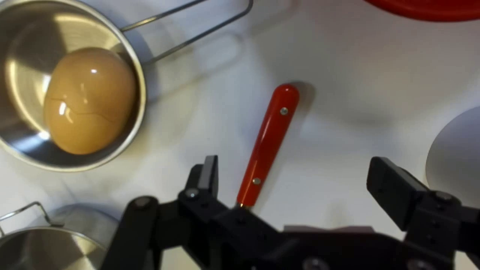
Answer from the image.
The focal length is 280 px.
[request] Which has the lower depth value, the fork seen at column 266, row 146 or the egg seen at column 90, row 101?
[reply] the egg
